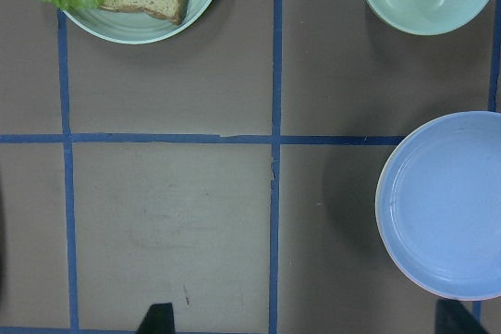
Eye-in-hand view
To grasp the blue plate near (468, 201), the jaws have to slide right.
The forward distance from the fingertips along the approach axis to the blue plate near (468, 201) is 33 centimetres.
